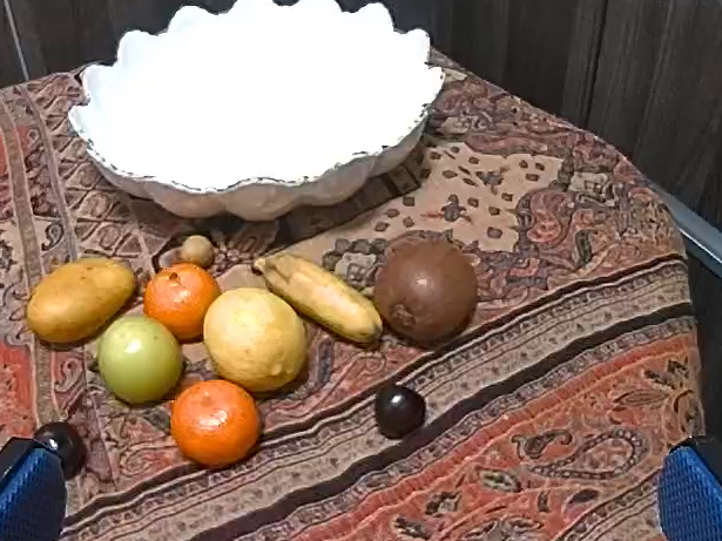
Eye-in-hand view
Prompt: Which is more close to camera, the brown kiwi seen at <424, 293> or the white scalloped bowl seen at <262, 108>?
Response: The brown kiwi is the nearer one.

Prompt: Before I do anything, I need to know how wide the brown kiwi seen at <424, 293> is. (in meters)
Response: I'd say 0.060 meters.

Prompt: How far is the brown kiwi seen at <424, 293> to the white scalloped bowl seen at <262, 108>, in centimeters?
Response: Roughly 28.4 centimeters in a straight line.

